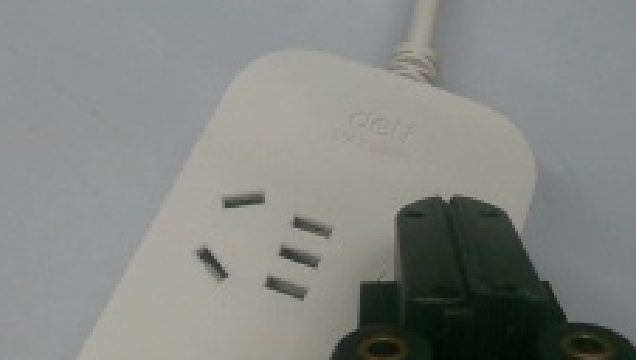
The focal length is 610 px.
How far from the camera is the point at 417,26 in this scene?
15.2 centimetres

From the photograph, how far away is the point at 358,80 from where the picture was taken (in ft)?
0.431

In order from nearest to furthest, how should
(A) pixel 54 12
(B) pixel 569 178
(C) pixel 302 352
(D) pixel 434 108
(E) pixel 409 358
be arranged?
1. (E) pixel 409 358
2. (C) pixel 302 352
3. (D) pixel 434 108
4. (B) pixel 569 178
5. (A) pixel 54 12

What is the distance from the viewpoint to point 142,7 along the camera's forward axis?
0.182 metres

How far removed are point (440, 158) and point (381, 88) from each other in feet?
0.067

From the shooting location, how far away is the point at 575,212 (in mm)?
152

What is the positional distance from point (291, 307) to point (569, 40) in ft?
0.401

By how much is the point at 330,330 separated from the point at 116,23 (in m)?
0.116

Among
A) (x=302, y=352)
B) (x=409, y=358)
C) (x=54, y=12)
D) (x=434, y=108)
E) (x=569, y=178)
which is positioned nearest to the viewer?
(x=409, y=358)

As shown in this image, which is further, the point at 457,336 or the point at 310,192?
the point at 310,192

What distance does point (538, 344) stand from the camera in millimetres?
68

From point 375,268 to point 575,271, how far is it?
0.062 meters

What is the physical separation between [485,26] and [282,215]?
0.098 metres

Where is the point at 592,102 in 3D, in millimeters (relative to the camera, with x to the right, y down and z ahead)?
(77, -22, 167)

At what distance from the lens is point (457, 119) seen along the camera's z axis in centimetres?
12.7

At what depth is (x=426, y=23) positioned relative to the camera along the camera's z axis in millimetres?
152

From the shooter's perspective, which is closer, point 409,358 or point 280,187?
point 409,358

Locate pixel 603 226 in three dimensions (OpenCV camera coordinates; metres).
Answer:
(0.073, 0.012, 0.150)

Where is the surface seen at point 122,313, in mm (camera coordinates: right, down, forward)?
(-34, 23, 109)

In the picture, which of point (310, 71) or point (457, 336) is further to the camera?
point (310, 71)

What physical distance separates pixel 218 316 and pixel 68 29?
0.108 metres

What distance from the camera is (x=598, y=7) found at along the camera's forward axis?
182mm

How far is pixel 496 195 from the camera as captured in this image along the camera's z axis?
11.9cm
